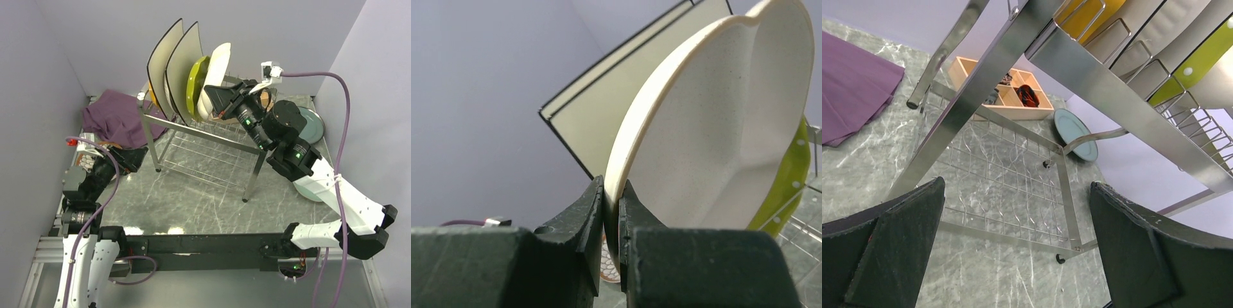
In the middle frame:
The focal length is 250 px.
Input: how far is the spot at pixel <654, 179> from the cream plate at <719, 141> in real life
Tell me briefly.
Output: About 0.072 metres, straight-line.
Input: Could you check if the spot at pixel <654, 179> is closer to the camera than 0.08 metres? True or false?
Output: False.
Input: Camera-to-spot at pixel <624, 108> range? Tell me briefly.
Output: It's 0.260 metres away.
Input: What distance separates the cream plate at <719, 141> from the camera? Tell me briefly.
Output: The depth is 0.204 metres.
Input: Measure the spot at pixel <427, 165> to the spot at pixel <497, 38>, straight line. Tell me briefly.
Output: Around 0.360 metres.
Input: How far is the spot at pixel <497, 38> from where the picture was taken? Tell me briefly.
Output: About 0.654 metres from the camera.
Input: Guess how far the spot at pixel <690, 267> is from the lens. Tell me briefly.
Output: About 0.031 metres.
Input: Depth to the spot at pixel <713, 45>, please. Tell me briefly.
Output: 0.155 metres, roughly.
